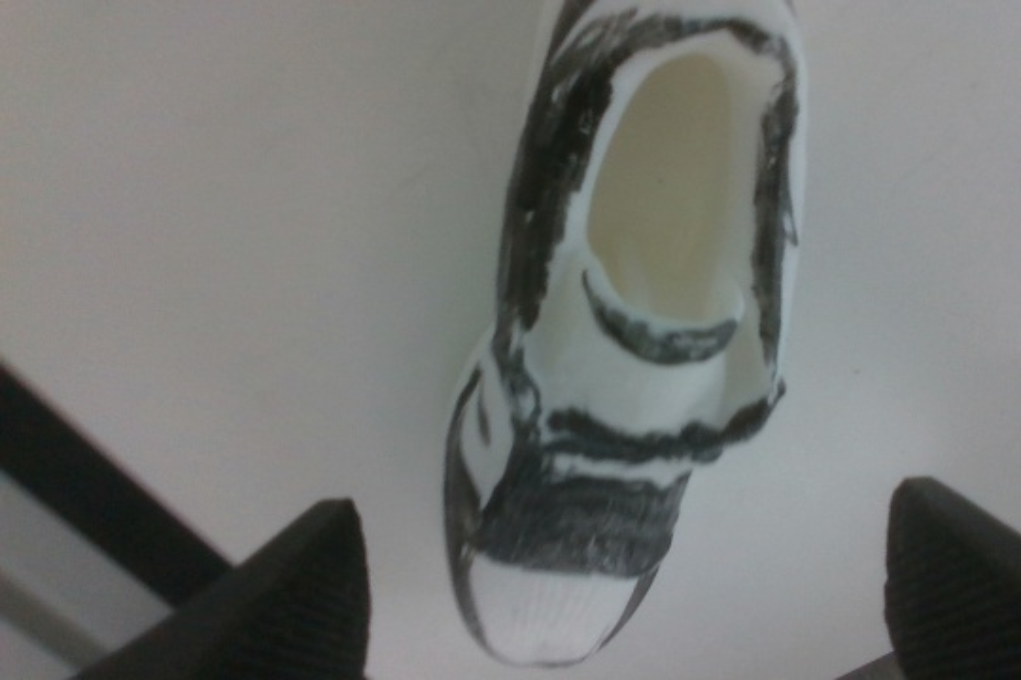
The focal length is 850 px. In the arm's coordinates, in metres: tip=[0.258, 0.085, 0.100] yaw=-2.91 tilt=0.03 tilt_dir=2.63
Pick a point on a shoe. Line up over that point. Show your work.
Shoe: pixel (634, 323)
Going straight down, the gripper lands at: (636, 503)
Offset right in the picture: about 0.001 m
Offset up in the picture: about 0.033 m
Picture right, in the arm's axes = (cos(yaw), sin(yaw)) = (cos(-2.91), sin(-2.91)) = (-0.973, -0.230)
Picture up, in the arm's axes = (-sin(yaw), cos(yaw)) = (0.230, -0.973)
Move = offset right * picture right + offset up * picture up = 0.001 * (-0.973, -0.230) + 0.033 * (0.230, -0.973) = (0.007, -0.032) m
Goal = tip + move = (0.258, 0.085) + (0.007, -0.032) = (0.265, 0.053) m
Distance to move = sqrt(0.007^2 + (-0.032)^2) = 0.033 m
Lined up already (within 0.02 m)? 0.033 >= 0.02, so no
